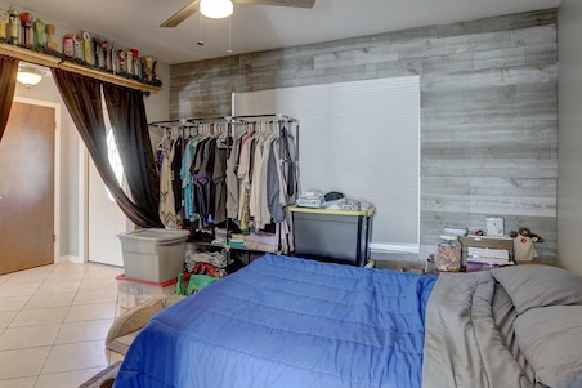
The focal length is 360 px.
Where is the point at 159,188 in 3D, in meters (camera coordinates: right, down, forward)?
(-1.52, -0.06, 3.97)

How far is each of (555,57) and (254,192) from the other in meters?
2.65

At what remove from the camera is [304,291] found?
208 cm

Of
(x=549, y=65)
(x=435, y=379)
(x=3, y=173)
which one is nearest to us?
(x=435, y=379)

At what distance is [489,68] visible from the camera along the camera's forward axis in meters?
3.11

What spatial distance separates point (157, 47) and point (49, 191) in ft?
8.08

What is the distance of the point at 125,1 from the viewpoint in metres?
2.48

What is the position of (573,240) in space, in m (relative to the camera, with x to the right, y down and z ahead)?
(1.86, 0.29, 2.66)

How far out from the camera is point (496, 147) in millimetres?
3133

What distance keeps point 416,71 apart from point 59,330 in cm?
372

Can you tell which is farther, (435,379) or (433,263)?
(433,263)

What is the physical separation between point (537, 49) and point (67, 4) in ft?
12.0

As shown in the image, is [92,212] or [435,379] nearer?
[435,379]

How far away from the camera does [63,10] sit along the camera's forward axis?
8.44 feet

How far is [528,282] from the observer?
187 cm

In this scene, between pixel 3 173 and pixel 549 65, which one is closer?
pixel 549 65

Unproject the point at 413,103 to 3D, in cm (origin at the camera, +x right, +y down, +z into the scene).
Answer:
(108, -82, 334)

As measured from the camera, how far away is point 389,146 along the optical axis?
3.44 m

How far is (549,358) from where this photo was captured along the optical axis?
4.17 feet

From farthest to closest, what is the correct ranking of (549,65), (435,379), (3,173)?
(3,173) > (549,65) > (435,379)

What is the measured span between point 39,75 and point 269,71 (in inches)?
89.9

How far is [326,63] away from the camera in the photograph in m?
3.60

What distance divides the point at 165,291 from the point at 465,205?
2.80 metres
